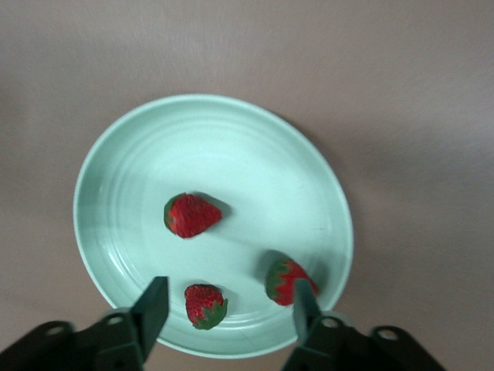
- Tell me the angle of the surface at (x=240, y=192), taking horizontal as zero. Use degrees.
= 1
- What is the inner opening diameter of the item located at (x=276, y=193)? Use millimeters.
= 188
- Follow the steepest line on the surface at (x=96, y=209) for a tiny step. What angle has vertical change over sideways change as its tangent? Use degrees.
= 32
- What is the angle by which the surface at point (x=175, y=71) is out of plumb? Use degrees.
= 90
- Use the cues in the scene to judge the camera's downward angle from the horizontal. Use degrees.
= 72
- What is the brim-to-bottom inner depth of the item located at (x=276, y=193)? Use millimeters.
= 18
